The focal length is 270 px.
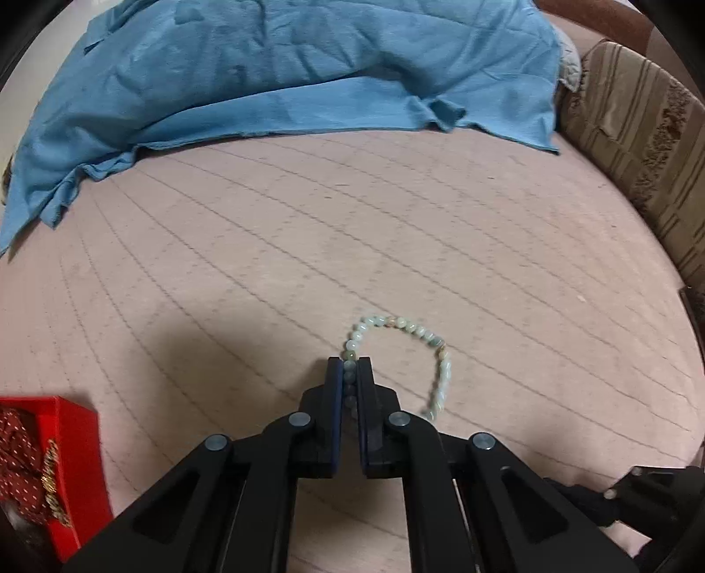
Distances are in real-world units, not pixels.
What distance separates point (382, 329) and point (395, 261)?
0.154 feet

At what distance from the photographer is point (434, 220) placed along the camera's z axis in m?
0.187

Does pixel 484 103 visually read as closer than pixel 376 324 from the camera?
No

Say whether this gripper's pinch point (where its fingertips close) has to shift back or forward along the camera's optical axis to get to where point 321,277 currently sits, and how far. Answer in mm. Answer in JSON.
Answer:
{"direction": "forward", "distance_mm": 24}

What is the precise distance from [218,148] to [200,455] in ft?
0.933

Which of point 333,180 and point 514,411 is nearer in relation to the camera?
point 514,411

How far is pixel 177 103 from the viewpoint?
0.215m

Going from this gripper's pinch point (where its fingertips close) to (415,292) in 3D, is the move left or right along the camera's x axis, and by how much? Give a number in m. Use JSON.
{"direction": "right", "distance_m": 0.038}

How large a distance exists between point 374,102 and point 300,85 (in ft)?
0.313

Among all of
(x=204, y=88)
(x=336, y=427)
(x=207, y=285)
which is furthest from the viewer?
(x=204, y=88)

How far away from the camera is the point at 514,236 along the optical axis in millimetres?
188

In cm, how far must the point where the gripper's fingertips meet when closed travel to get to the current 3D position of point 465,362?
6.2

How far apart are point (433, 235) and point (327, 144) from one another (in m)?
0.145

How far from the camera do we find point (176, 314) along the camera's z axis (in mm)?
135

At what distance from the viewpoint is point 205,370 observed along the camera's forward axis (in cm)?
12.1

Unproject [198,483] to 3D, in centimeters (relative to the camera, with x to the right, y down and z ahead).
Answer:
(-3.9, 4.8, 4.9)

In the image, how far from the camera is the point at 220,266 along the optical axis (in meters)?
0.154

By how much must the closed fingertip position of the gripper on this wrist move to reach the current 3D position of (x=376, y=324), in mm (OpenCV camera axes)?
(14, -20, 11)

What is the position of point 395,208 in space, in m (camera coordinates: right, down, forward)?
(0.033, -0.064, 0.189)

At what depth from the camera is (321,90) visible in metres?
0.256

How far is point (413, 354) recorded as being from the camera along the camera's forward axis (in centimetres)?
13.5

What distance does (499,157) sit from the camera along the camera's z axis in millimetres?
260

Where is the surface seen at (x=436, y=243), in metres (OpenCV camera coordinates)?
(0.059, -0.035, 0.175)

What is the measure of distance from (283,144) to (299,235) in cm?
13.3

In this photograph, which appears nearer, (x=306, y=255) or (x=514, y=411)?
(x=514, y=411)

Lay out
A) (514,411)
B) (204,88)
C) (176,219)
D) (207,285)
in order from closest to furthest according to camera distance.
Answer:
(514,411)
(207,285)
(176,219)
(204,88)

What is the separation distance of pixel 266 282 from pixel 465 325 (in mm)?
117
